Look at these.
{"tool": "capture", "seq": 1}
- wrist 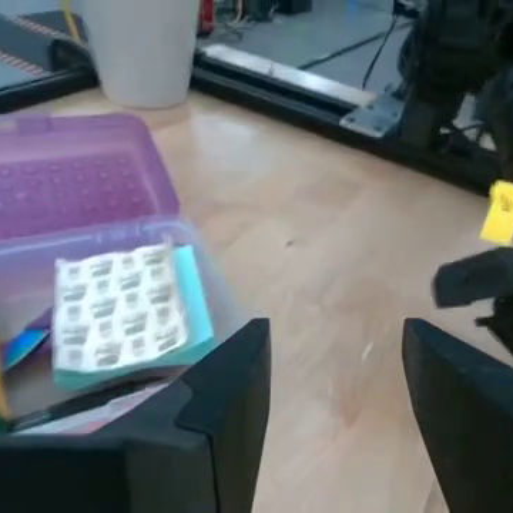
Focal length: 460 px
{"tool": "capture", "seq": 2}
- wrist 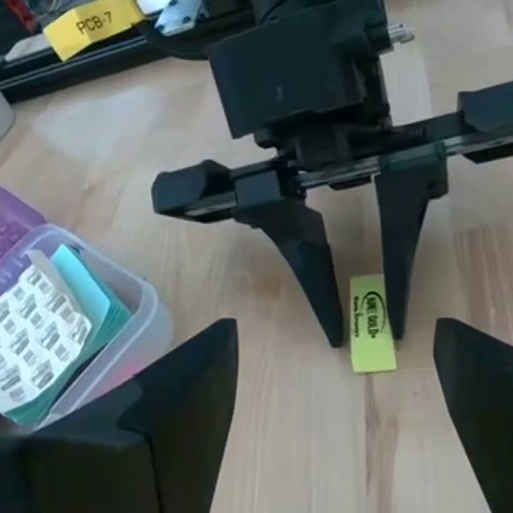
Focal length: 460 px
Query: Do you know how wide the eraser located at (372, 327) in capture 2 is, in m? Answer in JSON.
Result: {"answer_m": 0.018}
